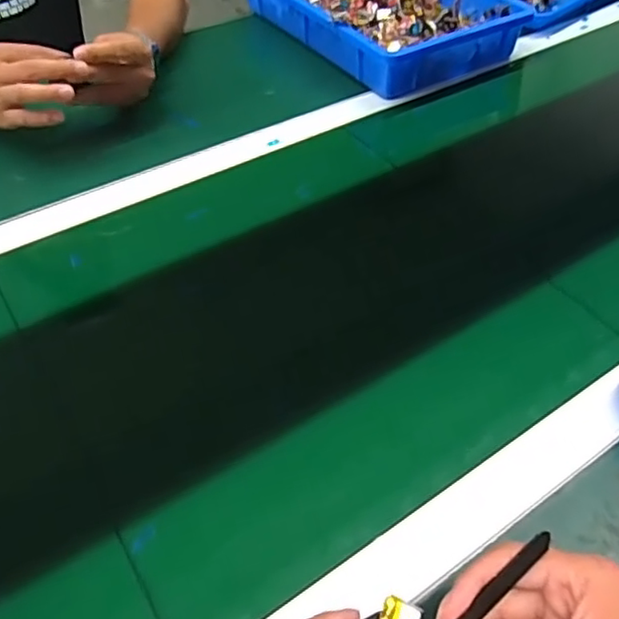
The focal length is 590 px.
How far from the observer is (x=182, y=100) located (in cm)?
71.4

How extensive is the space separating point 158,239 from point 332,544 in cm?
31.9

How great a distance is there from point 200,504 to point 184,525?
0.68 inches

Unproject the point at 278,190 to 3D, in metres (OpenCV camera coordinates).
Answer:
(-0.031, -0.118, 0.586)

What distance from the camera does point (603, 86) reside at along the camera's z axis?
1.615 m

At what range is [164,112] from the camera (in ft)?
2.298

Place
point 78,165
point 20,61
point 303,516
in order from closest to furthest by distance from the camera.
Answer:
point 303,516, point 20,61, point 78,165

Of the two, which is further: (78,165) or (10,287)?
(78,165)

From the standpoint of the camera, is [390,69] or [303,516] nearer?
[303,516]

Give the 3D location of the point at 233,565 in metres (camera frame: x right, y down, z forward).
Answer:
(-0.048, 0.161, 0.368)

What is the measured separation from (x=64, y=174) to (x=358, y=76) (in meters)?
0.366

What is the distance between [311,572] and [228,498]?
73mm

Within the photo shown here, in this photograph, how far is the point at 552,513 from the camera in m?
0.384

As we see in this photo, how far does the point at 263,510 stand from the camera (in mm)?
393

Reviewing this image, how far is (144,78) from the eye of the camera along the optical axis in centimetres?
64.2

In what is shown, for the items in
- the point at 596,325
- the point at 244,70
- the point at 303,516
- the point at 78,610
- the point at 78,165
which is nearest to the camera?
the point at 78,610

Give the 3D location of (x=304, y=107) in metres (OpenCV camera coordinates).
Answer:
(-0.006, -0.243, 0.718)

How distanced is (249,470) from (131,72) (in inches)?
17.74

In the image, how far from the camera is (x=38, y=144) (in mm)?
666

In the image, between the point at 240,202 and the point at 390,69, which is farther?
the point at 390,69

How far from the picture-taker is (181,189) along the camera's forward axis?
586 mm

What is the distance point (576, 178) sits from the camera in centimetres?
180.8

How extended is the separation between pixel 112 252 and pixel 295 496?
28.7cm
